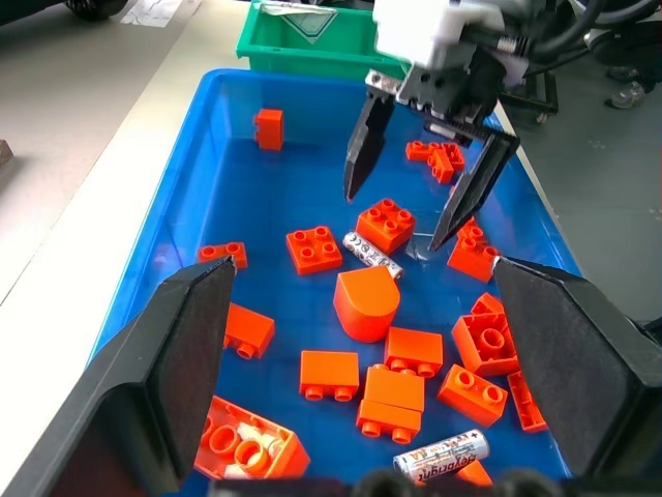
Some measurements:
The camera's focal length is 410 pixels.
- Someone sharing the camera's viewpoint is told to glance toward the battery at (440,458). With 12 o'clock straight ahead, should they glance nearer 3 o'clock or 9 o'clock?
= 3 o'clock
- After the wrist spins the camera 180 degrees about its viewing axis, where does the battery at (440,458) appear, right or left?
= left
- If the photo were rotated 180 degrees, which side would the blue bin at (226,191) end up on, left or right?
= right
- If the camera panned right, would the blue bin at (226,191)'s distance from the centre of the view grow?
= yes
